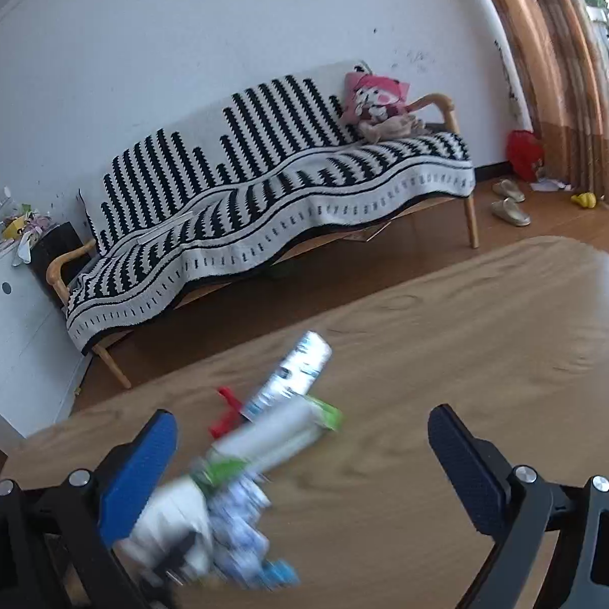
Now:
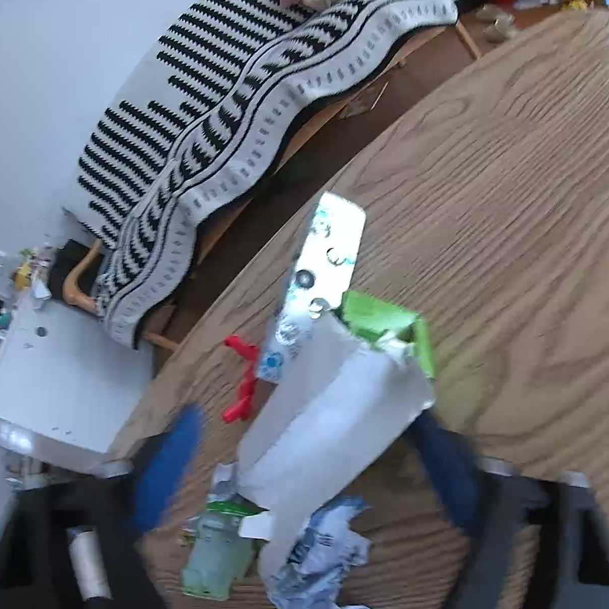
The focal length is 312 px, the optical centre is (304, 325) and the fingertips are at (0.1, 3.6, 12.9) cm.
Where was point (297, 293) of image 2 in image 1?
[277, 379]
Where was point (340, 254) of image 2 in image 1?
[311, 369]
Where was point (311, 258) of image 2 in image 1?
[291, 363]
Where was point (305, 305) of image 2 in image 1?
[280, 387]
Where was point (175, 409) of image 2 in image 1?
[150, 417]
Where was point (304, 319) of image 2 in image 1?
[279, 395]
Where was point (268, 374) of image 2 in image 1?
[249, 415]
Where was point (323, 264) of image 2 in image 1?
[297, 370]
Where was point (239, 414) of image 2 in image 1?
[217, 432]
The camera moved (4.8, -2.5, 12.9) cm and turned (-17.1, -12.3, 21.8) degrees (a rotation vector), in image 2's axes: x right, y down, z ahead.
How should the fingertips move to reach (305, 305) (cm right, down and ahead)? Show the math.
Match in image 1: (280, 387)
Lens distortion: small
With the camera's turn undone = (280, 387) rotated by (17.1, 12.3, -21.8) degrees = (353, 287)
Disparity in x = 353 − 305 = 48 px
Pixels from centre = 353 − 304 = 49 px
Depth = (focal length × move right − pixels from centre × move ahead) ÷ disparity = (312 × 4.8 − 49 × 12.9) ÷ 48 = (1497.6 − 632.1) ÷ 48 = 865.5 ÷ 48 = 18.0 cm
Right of the camera = (x − centre x) × depth ÷ focal length = (305 − 304) × 18.0 ÷ 312 = 0.1 cm
Down from the camera = (y − centre y) × depth ÷ focal length = (305 − 325) × 18.0 ÷ 312 = -1.2 cm
From the fingertips = (right, down, depth) − fingertips = (0.1, -1.2, 18.0) − (0.1, 3.6, 12.9) = (0.0, -4.8, 5.1) cm
Would closing now pinch that exact spot? no
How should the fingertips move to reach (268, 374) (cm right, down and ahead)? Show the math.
Match in image 1: (249, 415)
Lens distortion: small
With the camera's turn undone = (249, 415) rotated by (17.1, 12.3, -21.8) degrees = (335, 322)
Disparity in x = 335 − 268 = 67 px
Pixels from centre = 335 − 304 = 31 px
Depth = (focal length × move right − pixels from centre × move ahead) ÷ disparity = (312 × 4.8 − 31 × 12.9) ÷ 67 = (1497.6 − 399.9) ÷ 67 = 1097.7 ÷ 67 = 16.4 cm
Right of the camera = (x − centre x) × depth ÷ focal length = (268 − 304) × 16.4 ÷ 312 = -1.9 cm
Down from the camera = (y − centre y) × depth ÷ focal length = (374 − 325) × 16.4 ÷ 312 = 2.6 cm
From the fingertips = (right, down, depth) − fingertips = (-1.9, 2.6, 16.4) − (0.1, 3.6, 12.9) = (-2.0, -1.0, 3.5) cm
Would closing now pinch that exact spot? no
